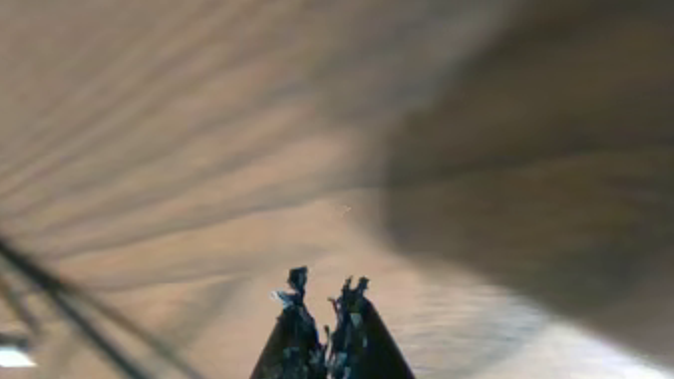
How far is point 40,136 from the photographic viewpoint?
173 mm

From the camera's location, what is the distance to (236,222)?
0.14m

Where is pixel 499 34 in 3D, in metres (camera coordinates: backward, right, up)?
(-0.086, 0.022, 0.021)

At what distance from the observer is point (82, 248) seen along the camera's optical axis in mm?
183

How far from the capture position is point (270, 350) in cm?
8.6

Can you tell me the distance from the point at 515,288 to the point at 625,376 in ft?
0.06

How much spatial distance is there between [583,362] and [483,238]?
2.3cm

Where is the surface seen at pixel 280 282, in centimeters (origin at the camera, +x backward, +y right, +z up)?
(-13.5, -1.2, -1.9)

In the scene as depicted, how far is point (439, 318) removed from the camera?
11.3 centimetres

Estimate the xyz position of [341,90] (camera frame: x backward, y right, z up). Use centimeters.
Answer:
(-10.5, 0.1, 1.6)

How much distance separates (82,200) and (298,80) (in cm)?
9.0

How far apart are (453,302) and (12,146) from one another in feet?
0.46

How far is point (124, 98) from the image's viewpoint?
14.2 centimetres

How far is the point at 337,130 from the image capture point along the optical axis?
0.359 feet

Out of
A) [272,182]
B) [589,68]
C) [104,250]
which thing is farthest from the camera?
[104,250]

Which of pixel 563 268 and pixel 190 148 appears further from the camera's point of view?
pixel 190 148

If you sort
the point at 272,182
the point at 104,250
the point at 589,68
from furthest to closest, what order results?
the point at 104,250, the point at 272,182, the point at 589,68

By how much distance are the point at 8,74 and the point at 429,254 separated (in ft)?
0.42

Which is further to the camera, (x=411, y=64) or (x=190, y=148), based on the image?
(x=190, y=148)

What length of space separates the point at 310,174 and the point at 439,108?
3.1cm

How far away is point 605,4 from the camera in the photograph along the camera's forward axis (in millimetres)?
77

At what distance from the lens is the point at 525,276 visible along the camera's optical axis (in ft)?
0.33

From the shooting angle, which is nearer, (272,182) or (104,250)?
(272,182)
